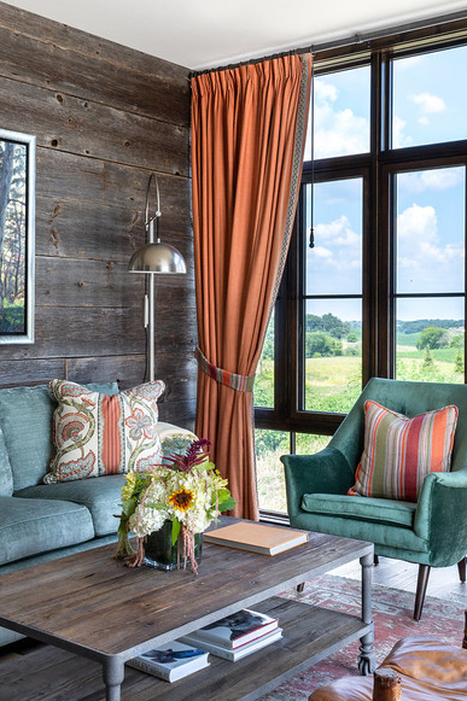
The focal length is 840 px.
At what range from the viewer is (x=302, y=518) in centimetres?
358

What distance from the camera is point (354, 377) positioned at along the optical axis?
180 inches

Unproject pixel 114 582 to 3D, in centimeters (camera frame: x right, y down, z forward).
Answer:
(-33, 64, 234)

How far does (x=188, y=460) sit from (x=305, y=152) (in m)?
2.78

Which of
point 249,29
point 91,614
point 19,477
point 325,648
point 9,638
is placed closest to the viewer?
point 91,614

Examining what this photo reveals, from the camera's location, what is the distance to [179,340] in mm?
5108

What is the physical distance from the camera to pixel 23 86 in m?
4.13

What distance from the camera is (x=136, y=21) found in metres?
4.28

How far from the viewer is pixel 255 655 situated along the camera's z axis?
243 cm

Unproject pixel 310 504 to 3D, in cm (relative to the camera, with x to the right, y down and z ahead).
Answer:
(33, 65, 352)

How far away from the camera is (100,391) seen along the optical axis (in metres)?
4.21

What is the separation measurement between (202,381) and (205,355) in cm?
16

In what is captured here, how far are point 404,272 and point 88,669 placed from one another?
2.73m

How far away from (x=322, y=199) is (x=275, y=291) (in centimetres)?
60

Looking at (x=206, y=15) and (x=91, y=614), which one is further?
(x=206, y=15)

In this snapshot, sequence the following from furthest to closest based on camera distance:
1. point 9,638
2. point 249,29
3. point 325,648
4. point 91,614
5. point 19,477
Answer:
point 249,29 > point 19,477 > point 9,638 > point 325,648 > point 91,614

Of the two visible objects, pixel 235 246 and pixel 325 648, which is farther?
pixel 235 246

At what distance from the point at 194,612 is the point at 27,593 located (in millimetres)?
477

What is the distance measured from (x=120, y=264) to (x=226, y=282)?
617mm

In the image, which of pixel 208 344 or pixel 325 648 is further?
pixel 208 344

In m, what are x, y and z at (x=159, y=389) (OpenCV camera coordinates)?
(-0.36, 0.19, 4.13)

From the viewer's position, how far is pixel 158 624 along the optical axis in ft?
6.57

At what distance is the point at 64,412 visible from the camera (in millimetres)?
3845
